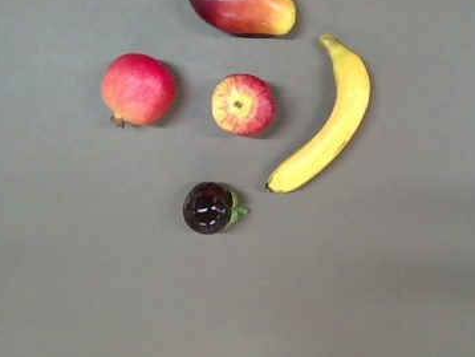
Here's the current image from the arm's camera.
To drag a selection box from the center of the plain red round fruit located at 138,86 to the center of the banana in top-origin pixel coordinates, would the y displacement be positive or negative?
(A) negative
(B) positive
B
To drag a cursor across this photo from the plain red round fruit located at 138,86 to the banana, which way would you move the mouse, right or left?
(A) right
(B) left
A
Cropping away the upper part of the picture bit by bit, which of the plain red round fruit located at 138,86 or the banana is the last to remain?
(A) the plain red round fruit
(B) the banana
B
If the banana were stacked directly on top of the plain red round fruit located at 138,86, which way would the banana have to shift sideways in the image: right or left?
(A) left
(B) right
A
